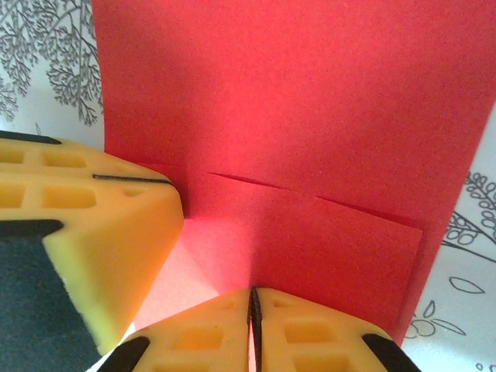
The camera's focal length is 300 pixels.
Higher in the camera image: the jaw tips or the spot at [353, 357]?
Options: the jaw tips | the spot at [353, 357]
the jaw tips
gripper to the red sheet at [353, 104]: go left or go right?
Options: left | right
right
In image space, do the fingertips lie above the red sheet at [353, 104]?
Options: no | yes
no
